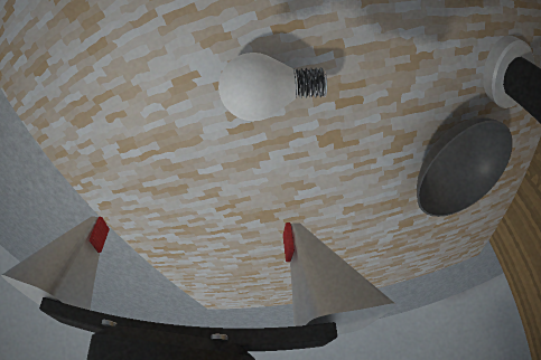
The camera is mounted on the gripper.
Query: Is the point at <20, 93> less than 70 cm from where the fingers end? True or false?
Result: True.
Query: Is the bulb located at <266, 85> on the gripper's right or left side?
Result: Right.
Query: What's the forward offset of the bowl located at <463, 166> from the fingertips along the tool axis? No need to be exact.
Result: 14 cm.
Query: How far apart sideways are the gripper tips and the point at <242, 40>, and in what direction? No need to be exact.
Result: Right by 2 cm.
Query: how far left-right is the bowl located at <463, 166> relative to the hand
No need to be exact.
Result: Right by 34 cm.
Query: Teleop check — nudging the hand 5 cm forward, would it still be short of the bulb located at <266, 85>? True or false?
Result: True.
